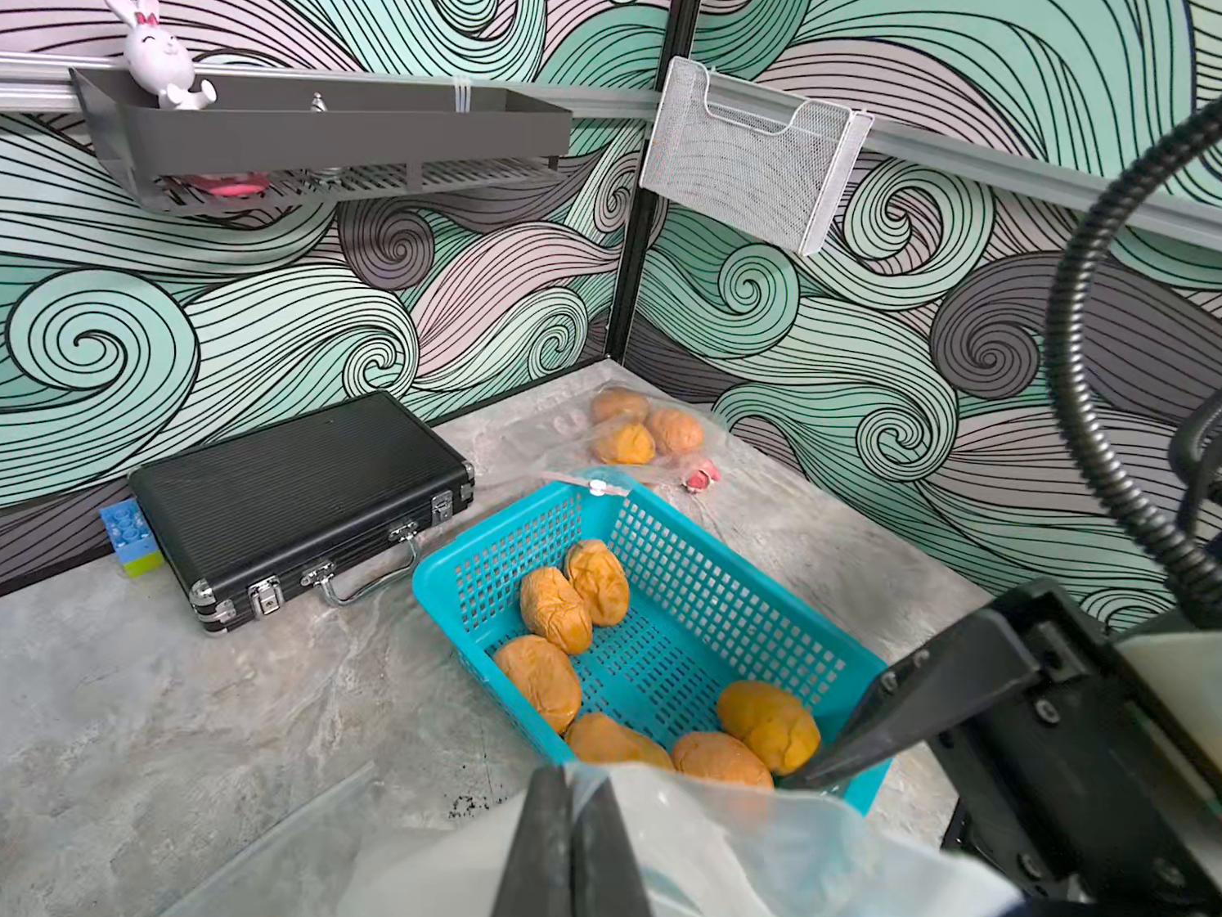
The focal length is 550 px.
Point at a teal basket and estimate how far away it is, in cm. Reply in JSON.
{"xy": [741, 601], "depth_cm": 52.6}
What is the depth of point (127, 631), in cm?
50.2
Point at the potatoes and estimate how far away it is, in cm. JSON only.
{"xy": [559, 610], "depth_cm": 52.4}
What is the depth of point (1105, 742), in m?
0.153
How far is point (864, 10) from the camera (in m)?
0.638
